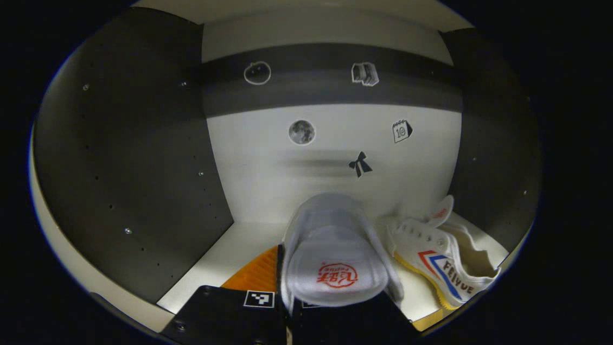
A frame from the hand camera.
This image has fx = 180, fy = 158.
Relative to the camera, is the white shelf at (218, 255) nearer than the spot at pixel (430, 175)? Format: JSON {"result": true}
